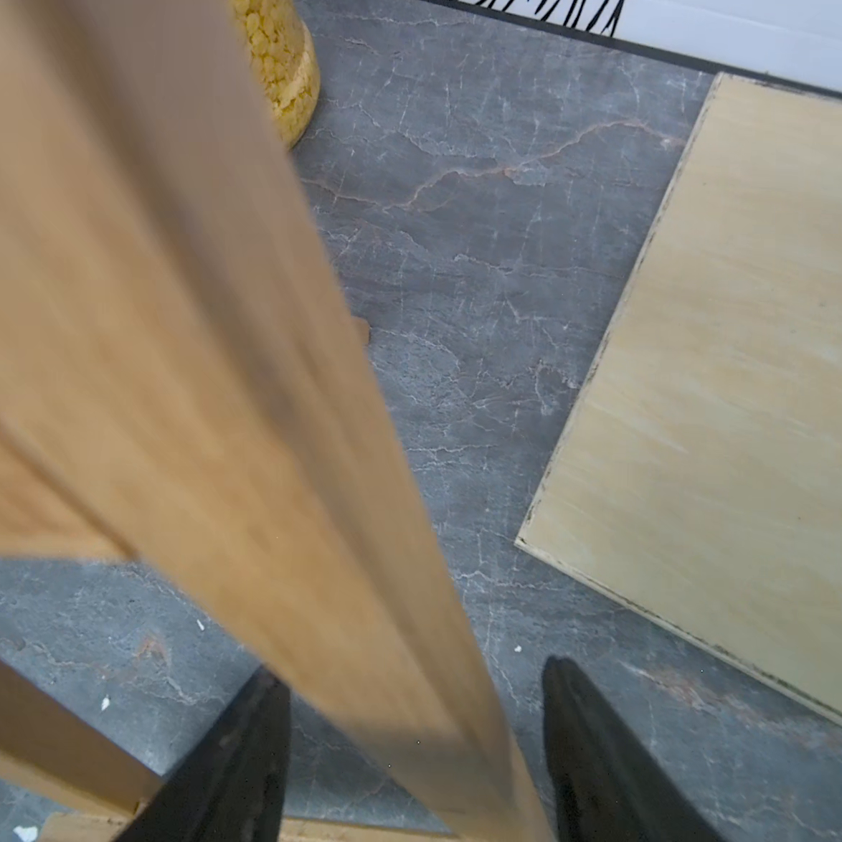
| fingertip-to-plywood board at (835, 470) lateral offset | Right 0.184 m |
| the plywood board at (835, 470) distance along gripper axis | 0.119 m |
